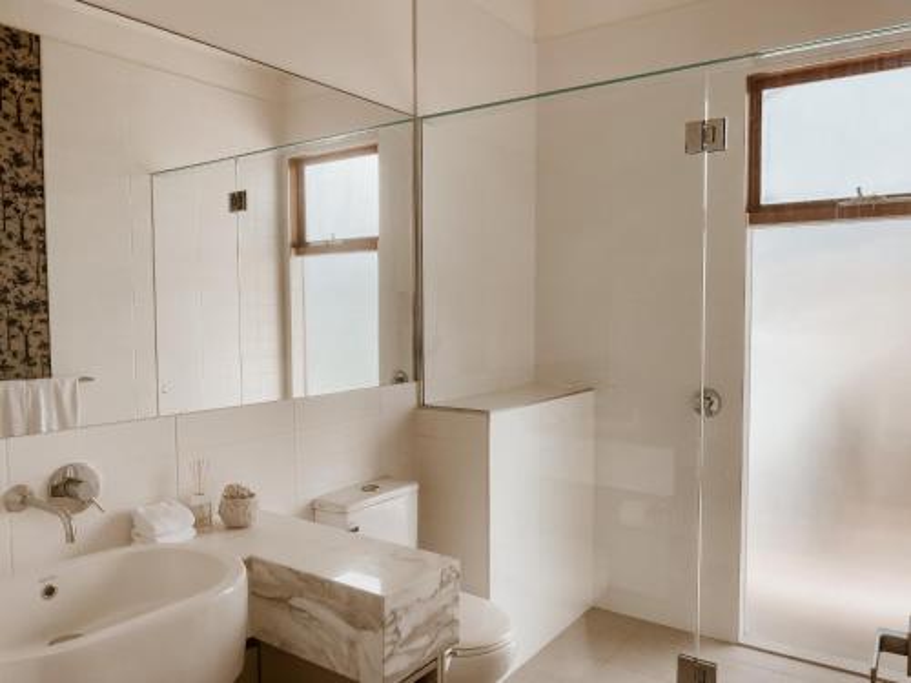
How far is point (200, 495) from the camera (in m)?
1.802
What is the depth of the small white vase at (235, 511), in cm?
177.2
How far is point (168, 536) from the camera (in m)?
1.636
